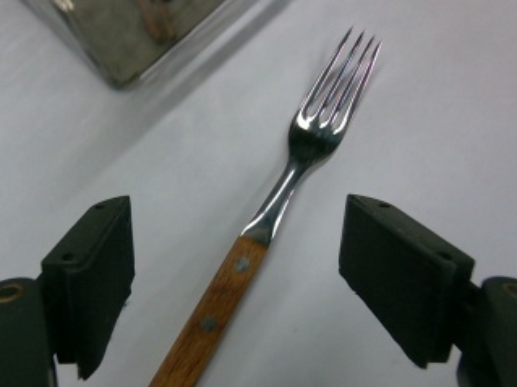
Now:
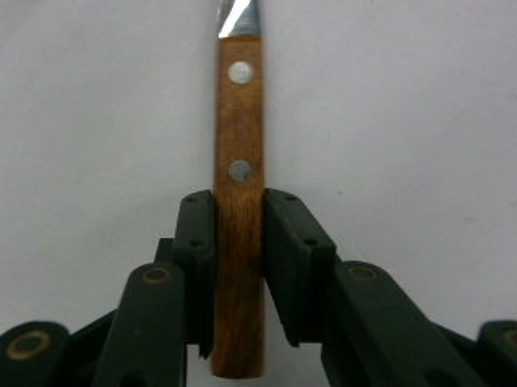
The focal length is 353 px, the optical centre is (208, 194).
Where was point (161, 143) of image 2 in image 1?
[164, 279]
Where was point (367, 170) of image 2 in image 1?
[314, 315]
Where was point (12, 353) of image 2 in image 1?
on the gripper
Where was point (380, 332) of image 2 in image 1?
on the gripper
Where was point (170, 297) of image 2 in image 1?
on the gripper
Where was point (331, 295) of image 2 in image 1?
on the gripper
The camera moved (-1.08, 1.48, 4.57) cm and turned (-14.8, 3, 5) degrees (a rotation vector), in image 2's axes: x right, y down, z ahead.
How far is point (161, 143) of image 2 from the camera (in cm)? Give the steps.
Match in image 1: (164, 279)
Lens distortion: small
With the camera's turn undone = (164, 279) rotated by (14.8, -3, -5) degrees = (150, 191)
Shift in y = 191 - 143 = 48 px
Pixels from centre = 191 - 194 = -3 px
Depth = (focal length × move down - pixels from centre × move ahead) / shift = (353 × 1.48 - (-3) × 4.57) / 48 = (522.44 - (-13.71)) / 48 = 536.15 / 48 = 11.2 cm
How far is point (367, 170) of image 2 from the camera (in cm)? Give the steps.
Match in image 1: (314, 315)
Lens distortion: small
With the camera's turn undone = (314, 315) rotated by (14.8, -3, -5) degrees = (295, 210)
Shift in x = 295 - 367 = -72 px
Pixels from centre = 295 - 208 = 87 px
Depth = (focal length × move right - pixels from centre × move ahead) / shift = (353 × (-1.08) - 87 × 4.57) / (-72) = (-381.24 - 397.59) / (-72) = -778.83 / (-72) = 10.8 cm
